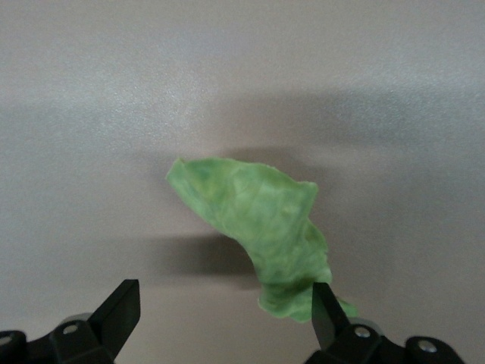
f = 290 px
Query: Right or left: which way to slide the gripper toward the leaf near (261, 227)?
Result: right
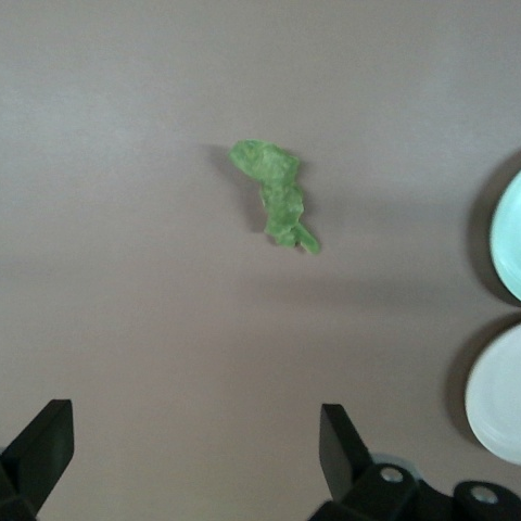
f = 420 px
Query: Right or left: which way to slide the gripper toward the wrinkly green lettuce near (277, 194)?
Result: right
